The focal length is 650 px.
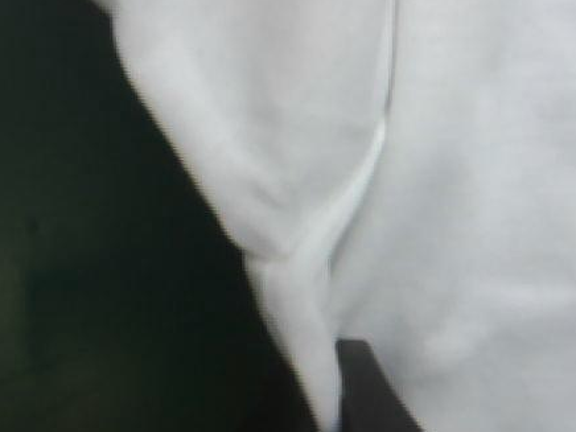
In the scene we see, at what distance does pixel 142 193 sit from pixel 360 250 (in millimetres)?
41

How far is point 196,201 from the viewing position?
4.77 inches

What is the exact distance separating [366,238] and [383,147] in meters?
0.02

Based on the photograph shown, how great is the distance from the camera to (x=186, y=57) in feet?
0.38

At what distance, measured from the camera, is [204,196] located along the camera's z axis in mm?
119

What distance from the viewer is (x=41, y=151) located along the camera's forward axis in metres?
0.12

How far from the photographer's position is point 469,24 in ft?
0.39

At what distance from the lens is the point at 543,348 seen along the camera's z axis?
12.8 cm

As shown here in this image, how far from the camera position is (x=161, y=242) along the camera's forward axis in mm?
123

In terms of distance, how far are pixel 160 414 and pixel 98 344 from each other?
19 millimetres

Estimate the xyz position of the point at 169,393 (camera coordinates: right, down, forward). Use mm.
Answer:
(-23, 35, 130)

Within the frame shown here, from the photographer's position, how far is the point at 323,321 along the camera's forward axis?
12.0cm

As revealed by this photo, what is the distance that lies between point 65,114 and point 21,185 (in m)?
0.01

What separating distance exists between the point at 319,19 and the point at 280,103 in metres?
0.02

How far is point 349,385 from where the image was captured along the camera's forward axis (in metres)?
0.10

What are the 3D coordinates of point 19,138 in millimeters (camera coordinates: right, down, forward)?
(-47, -14, 119)

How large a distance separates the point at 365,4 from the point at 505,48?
2.8 centimetres

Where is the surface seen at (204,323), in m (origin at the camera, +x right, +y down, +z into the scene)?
(-0.016, 0.021, 0.127)
